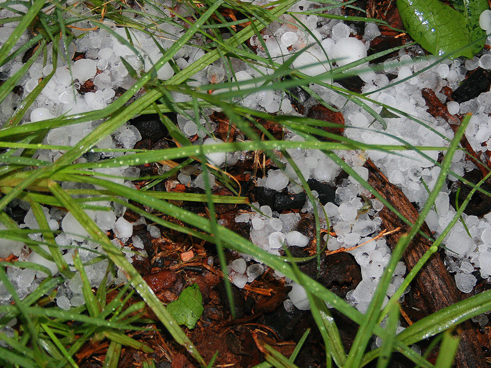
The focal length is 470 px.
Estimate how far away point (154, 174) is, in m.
0.185
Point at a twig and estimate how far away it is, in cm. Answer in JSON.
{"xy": [358, 246], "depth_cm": 18.3}
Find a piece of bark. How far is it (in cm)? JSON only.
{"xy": [453, 124], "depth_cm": 19.7}
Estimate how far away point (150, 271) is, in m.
0.179
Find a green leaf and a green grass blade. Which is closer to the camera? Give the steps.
Green leaf: at (187, 306), depth ~ 17.4 cm
Green grass blade: at (127, 271), depth ~ 15.2 cm
Compare the depths: 15.2 < 17.4
Answer: green grass blade
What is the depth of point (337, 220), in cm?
18.5
